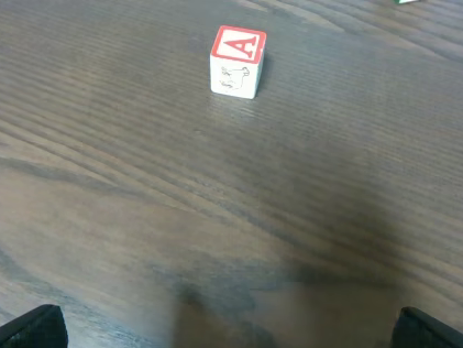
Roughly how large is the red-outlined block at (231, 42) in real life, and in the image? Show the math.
Actual span ≈ 3.0 cm
Endpoints: (215, 40), (263, 48)
Apparent span = sqrt((263 - 215)^2 + (48 - 40)^2) = 49 px
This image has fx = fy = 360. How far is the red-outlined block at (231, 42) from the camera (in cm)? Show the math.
Distance = focal length * actual span / apparent span = 360 * 3.0 / 49 = 22.0 cm
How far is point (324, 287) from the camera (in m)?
0.185
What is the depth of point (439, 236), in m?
0.199
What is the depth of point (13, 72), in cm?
24.7
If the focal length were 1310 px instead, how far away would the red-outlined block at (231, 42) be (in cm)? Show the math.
Distance = focal length * actual span / apparent span = 1310 * 3.0 / 49 = 80.2 cm
